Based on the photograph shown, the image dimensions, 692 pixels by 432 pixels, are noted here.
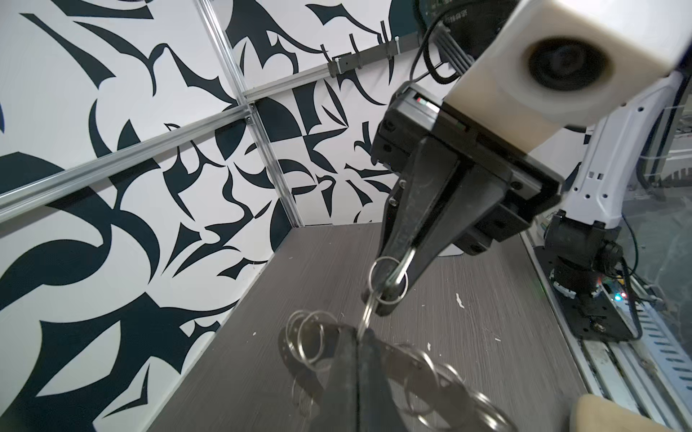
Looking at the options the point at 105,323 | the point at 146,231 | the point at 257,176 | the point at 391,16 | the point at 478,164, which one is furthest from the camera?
the point at 257,176

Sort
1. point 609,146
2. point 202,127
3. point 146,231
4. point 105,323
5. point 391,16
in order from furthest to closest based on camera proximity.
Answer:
point 202,127 > point 391,16 > point 146,231 > point 105,323 > point 609,146

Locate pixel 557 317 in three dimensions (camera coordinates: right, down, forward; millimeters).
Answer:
(348, 179, 415)

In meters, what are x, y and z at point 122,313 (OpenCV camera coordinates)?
(-0.442, 0.189, 0.458)

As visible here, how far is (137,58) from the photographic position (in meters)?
0.508

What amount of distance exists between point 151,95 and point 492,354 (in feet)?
2.701

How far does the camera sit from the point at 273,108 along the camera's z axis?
77.4cm

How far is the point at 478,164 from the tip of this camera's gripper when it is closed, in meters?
0.098

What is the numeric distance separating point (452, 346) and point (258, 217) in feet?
2.147

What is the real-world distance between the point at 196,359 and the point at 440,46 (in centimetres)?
72.9

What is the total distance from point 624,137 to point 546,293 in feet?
0.887

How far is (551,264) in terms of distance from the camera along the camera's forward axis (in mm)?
488

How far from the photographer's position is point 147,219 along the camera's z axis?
1.676 feet

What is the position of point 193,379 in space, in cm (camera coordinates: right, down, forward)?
(-33.8, 33.9, 50.4)

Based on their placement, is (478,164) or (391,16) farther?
(391,16)

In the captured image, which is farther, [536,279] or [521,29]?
[536,279]

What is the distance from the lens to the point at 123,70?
485mm

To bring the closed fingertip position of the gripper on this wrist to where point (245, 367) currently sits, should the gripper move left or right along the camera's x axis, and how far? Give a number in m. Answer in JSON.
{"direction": "left", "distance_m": 0.223}

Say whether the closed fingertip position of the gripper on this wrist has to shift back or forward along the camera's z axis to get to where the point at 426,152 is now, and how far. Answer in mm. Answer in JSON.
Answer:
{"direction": "forward", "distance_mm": 28}

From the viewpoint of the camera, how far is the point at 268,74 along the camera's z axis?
0.718 metres

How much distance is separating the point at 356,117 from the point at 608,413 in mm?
704

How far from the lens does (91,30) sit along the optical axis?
0.443 metres

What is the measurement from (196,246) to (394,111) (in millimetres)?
649

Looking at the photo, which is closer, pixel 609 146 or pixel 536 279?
pixel 609 146

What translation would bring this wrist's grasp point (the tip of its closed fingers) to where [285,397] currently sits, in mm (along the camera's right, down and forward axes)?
(-122, 264, 330)

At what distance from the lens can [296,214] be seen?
3.142ft

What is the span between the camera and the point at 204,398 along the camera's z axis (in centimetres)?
46.4
